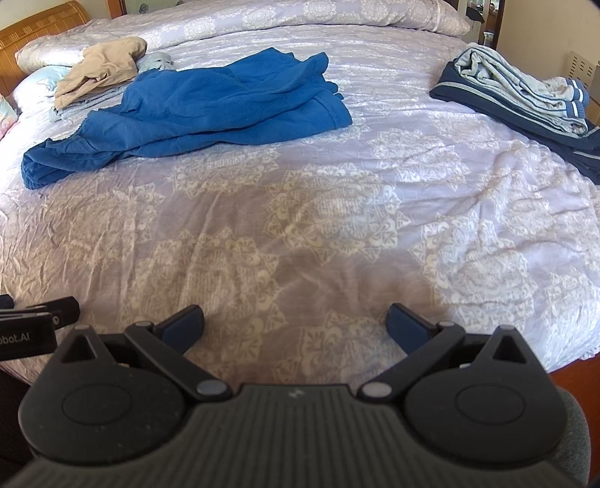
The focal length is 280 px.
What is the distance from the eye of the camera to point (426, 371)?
2.45 inches

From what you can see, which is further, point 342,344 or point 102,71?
point 102,71

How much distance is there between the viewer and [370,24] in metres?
0.693

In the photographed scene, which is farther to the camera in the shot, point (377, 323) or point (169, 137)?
point (169, 137)

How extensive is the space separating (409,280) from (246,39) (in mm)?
744

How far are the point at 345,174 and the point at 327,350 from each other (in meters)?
0.145

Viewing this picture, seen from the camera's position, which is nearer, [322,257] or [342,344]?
[342,344]

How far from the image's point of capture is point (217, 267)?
170mm

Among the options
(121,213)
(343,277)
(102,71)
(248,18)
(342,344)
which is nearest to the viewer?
(342,344)

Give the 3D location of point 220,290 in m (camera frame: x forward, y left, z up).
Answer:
(0.160, 0.043, -0.028)

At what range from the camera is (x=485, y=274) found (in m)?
0.156

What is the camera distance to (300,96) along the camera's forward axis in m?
0.258

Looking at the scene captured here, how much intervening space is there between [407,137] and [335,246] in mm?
169

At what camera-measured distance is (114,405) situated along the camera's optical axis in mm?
43

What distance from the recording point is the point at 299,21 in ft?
2.200

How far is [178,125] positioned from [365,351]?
24.1cm

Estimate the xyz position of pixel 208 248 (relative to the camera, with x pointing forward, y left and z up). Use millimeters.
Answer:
(180, 56, -4)

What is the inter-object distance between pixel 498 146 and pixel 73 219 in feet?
1.555

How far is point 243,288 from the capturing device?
0.160 metres

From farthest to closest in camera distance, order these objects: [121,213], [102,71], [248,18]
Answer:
1. [248,18]
2. [102,71]
3. [121,213]

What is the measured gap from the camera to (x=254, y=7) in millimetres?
646

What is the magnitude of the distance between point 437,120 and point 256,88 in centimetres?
22.0

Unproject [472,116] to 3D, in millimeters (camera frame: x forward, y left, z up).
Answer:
(305, -249, 175)
